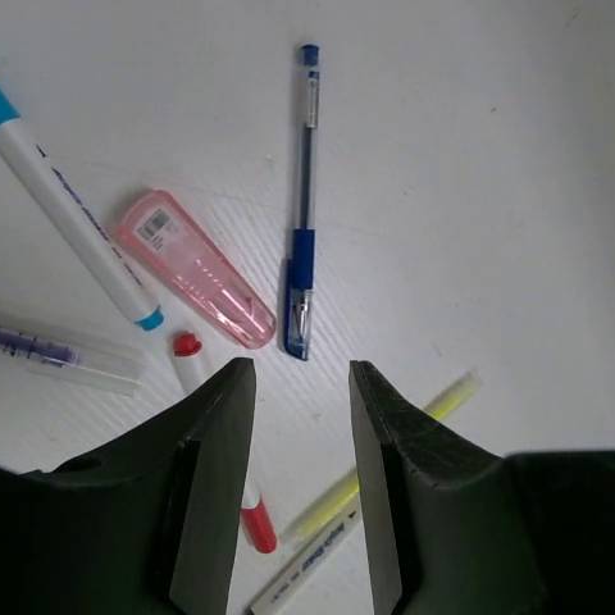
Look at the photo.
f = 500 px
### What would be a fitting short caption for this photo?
Gripper above scattered pens and markers

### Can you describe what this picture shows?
A black two-fingered gripper hovers over a whitish surface scattered with pens, markers and a translucent pink case.

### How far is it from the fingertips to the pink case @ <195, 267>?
8.6 centimetres

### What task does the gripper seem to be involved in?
Picking up stationery

